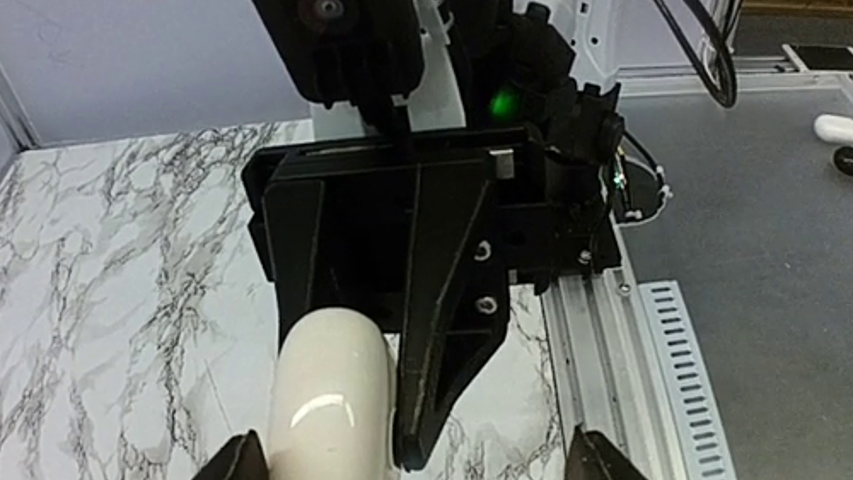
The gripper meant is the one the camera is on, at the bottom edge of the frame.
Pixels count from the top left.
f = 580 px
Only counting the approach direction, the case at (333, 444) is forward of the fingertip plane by 5 mm.
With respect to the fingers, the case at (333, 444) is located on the left.
